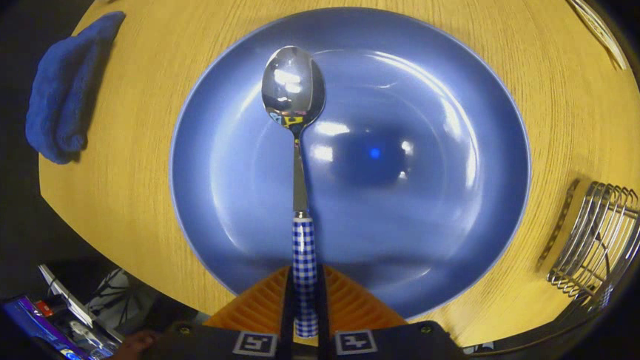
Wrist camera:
Is the wooden table at (184, 47) more distant from the camera than 30 cm?
A. Yes
B. No
=> B
Is the spoon at (295, 121) more distant from the camera than 6 cm?
A. Yes
B. No
=> A
Is point (251, 154) more distant from the camera than 9 cm?
A. Yes
B. No
=> A
Is the glossy blue plate at (421, 121) more distant from the camera than 20 cm?
A. No
B. Yes
=> A
Is point (367, 125) more distant from the camera than 28 cm?
A. No
B. Yes
=> A
Is point (269, 310) more distant from the camera than 4.4 cm?
A. No
B. Yes
=> B
